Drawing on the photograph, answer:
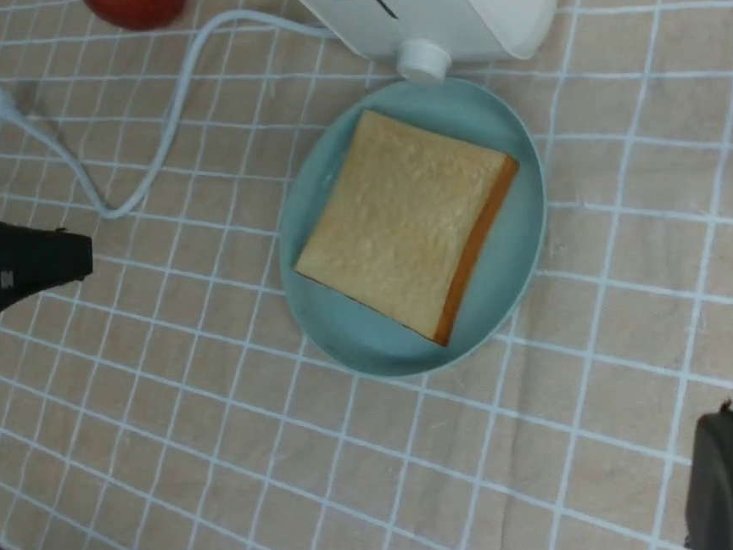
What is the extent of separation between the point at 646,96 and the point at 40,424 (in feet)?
1.719

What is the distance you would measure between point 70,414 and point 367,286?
0.995 feet

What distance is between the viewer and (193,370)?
1.841 feet

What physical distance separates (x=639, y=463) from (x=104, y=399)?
41.2 cm

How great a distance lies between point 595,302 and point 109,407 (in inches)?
15.22

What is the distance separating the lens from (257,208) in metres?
0.563

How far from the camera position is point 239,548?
0.497 metres

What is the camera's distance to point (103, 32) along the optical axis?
0.743m

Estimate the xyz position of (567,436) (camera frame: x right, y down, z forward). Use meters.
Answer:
(0.103, 0.084, 0.389)

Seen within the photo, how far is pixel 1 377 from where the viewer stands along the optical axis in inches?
27.48

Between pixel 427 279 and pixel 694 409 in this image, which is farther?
pixel 427 279

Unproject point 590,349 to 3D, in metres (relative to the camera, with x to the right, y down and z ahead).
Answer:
(0.116, 0.039, 0.392)

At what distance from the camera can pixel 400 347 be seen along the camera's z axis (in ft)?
1.500

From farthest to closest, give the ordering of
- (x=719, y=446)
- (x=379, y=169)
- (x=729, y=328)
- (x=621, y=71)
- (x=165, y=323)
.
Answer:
1. (x=165, y=323)
2. (x=379, y=169)
3. (x=621, y=71)
4. (x=729, y=328)
5. (x=719, y=446)

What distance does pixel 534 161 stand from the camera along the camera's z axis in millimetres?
427

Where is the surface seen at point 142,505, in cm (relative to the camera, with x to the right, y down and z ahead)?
(-15.5, 16.1, 55.7)

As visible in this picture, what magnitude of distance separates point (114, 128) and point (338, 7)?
0.340m

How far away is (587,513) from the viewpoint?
37.3 centimetres

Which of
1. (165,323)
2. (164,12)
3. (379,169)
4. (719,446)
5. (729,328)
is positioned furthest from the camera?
(164,12)

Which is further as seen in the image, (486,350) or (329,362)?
(329,362)

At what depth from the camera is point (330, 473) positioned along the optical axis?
0.471 m

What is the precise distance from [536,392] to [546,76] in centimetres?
18.6
